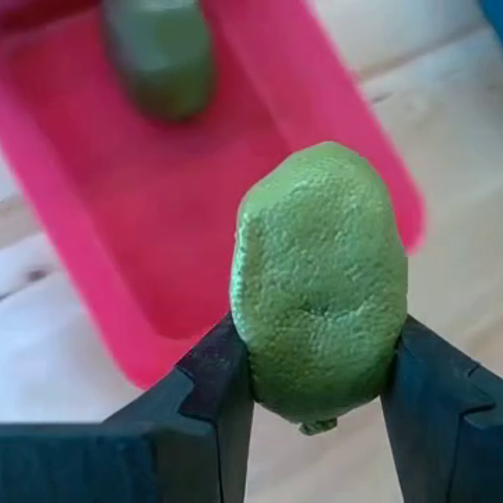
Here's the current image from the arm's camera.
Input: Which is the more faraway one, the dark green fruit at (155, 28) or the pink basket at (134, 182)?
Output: The pink basket.
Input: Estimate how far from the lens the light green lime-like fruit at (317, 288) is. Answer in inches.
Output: Approximately 3.3 inches.
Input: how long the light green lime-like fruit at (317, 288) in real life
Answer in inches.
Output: Approximately 2.0 inches.
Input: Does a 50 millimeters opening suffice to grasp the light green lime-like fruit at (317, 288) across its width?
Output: Yes.
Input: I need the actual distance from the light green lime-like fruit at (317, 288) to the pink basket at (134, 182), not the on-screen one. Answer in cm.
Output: Approximately 16.0 centimeters.
